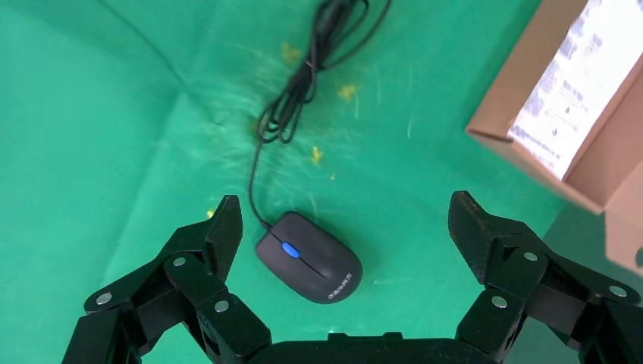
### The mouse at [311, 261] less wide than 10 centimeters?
yes

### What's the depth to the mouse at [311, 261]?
285 millimeters

